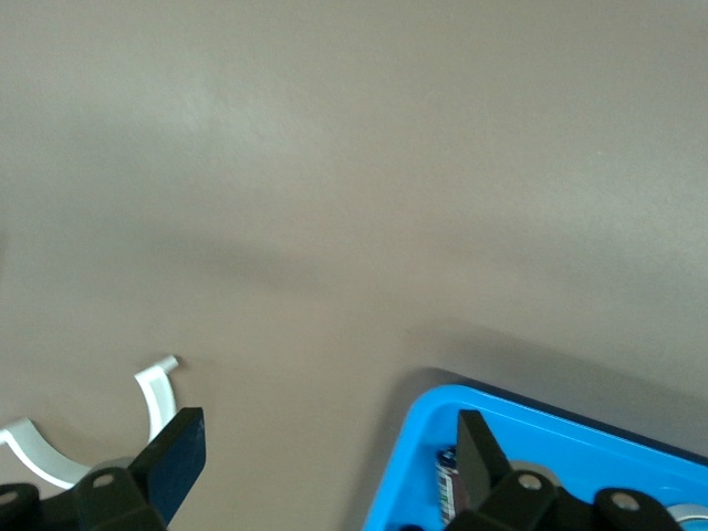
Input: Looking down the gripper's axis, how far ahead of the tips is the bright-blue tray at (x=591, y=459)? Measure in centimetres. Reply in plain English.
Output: The along-axis distance from the fingertips to the bright-blue tray works out to 18.1 cm.
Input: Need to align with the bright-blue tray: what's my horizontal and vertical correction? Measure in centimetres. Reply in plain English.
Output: The in-plane displacement between the gripper axis and the bright-blue tray amounts to 20.5 cm right and 11.2 cm down.
